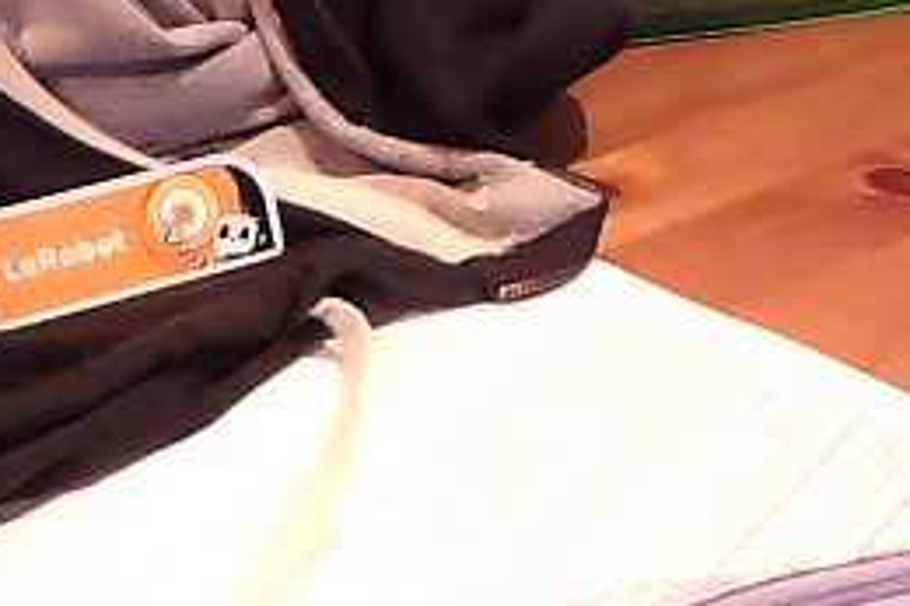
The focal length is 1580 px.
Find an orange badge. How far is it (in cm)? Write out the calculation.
Pixel: (124, 246)
Edges: (108, 180), (138, 295)
Apparent size = sqrt((138 - 108)^2 + (295 - 180)^2) = 119 px
Actual size ≈ 3.7 cm
Depth = focal length * actual size / apparent size = 1580 * 3.7 / 119 = 49.1 cm
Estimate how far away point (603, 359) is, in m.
0.475
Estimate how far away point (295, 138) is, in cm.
53.5
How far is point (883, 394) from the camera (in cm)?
46.4
